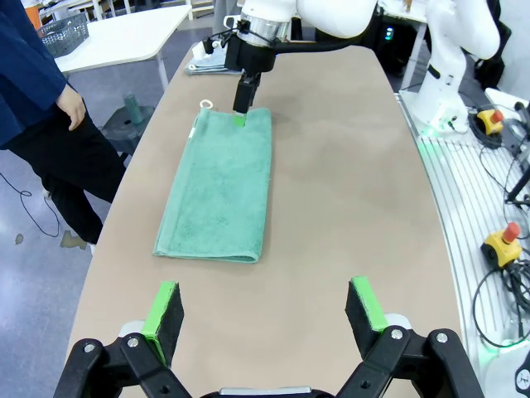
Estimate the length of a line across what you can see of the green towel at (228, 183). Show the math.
Actual span ~ 17.1 cm
Edge pixels: (175, 178), (267, 187)
Span in pixels = sqrt((267 - 175)**2 + (187 - 178)**2) = 92 px
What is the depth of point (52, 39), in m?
0.926
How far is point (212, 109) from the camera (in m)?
0.665
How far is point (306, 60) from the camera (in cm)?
80.2
